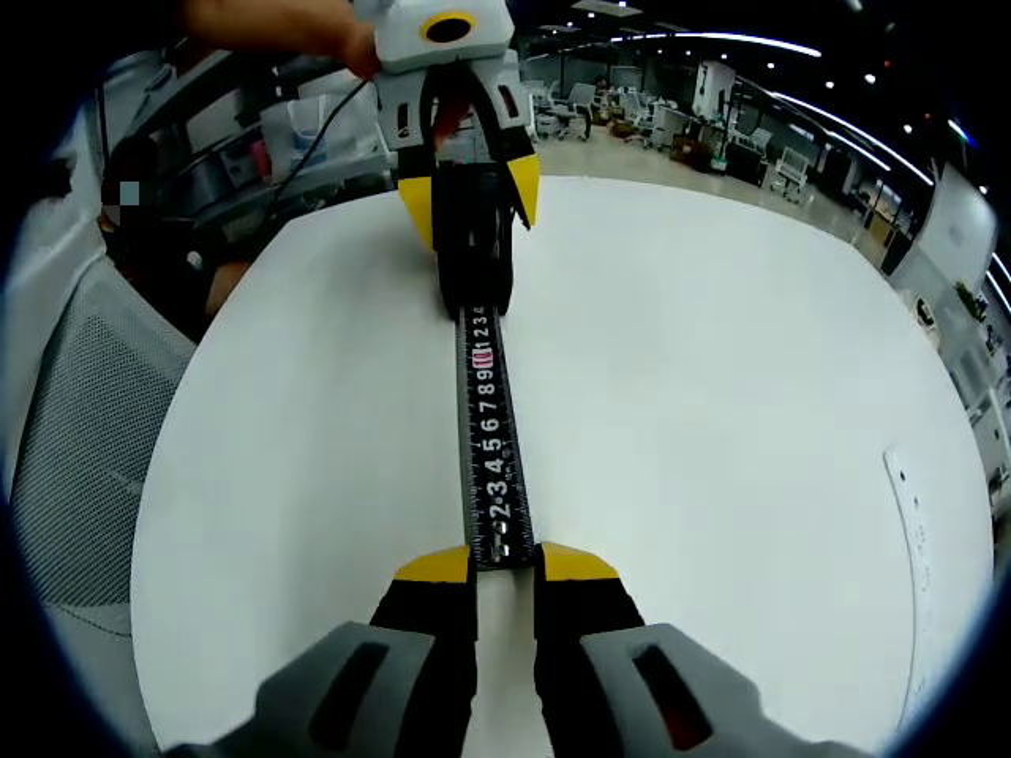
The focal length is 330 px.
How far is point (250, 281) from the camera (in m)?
0.264
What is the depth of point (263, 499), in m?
0.134
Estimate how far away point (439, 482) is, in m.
0.145
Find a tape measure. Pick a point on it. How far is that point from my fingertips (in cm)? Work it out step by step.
Where the fingertips would meet: pixel (522, 541), depth: about 12.5 cm
Tape measure: pixel (499, 528), depth: about 11.8 cm
Ahead = object depth - fingertip depth = 11.8 - 12.5 = -0.7 cm
Right of the fingertips: about -0.9 cm
Down from the fingertips: about -0.9 cm
Total distance = sqrt(ahead^2 + right^2 + down^2) = sqrt((-0.7)^2 + (-0.9)^2 + (-0.9)^2) = 1.5 cm
